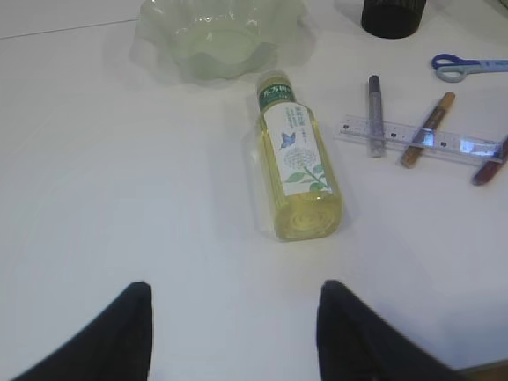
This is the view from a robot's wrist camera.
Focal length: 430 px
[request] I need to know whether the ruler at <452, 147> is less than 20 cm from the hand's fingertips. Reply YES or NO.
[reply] NO.
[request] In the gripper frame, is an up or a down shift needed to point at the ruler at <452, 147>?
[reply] Down.
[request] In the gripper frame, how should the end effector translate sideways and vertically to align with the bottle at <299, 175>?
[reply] Right: 6.1 cm, then down: 4.7 cm.
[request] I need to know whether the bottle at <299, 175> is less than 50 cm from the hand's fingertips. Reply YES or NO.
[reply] YES.
